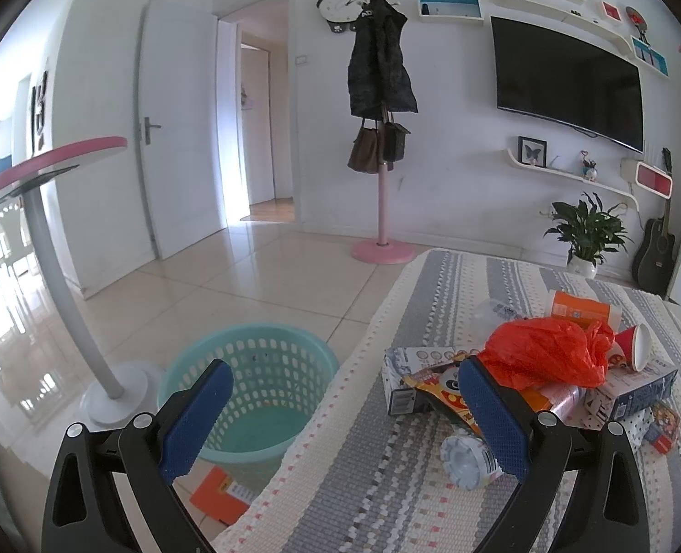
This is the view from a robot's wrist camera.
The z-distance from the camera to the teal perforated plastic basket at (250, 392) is 0.51 meters.
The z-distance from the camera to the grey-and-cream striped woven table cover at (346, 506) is 0.15 meters.
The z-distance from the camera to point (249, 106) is 2.65 meters.
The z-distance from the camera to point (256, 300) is 1.21 meters.
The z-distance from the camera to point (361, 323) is 1.03 meters.
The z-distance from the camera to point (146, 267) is 1.62 meters.
